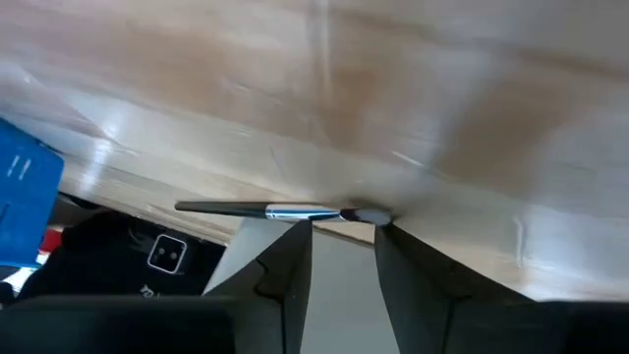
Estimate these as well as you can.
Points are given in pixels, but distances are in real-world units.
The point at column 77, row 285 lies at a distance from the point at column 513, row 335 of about 502 millimetres.
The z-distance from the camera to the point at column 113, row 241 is 447 millimetres.
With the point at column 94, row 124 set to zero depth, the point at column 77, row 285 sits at 294 millimetres.
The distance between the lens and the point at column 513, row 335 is 43 millimetres.
